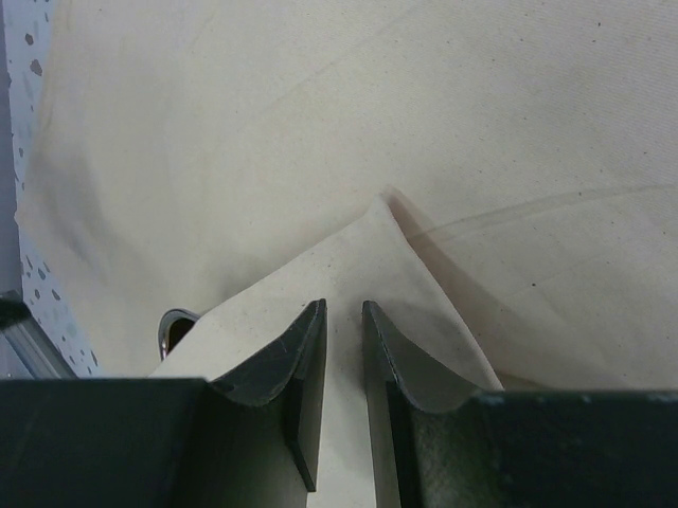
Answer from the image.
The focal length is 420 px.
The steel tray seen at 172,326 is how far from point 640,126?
Approx. 20.5 centimetres
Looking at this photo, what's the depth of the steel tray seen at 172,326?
Approx. 20.7 centimetres
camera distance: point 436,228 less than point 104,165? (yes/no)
Yes
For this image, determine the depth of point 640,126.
Approx. 11.4 centimetres
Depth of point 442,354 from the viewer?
Approx. 15.0 centimetres
